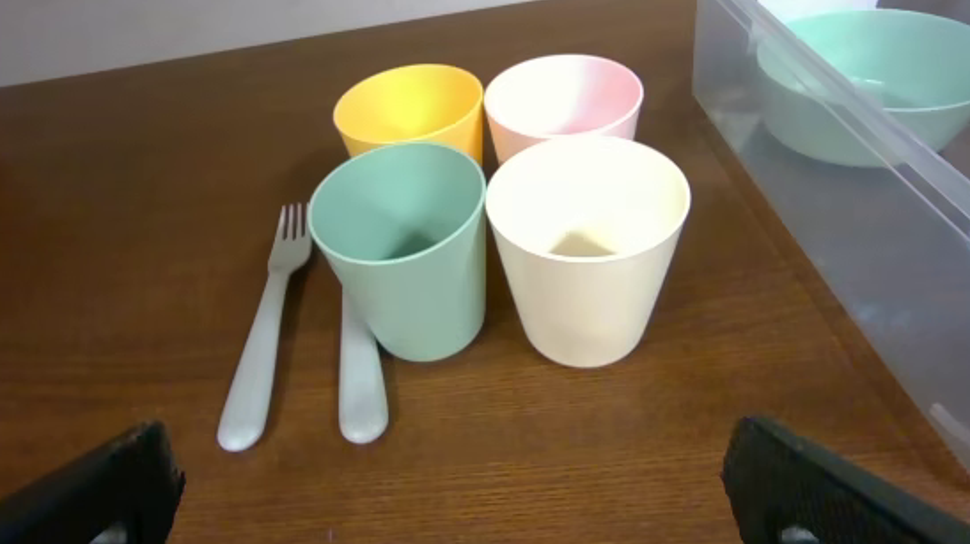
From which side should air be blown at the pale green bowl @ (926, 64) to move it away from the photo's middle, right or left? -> Left.
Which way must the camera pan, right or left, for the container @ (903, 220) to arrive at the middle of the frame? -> Right.
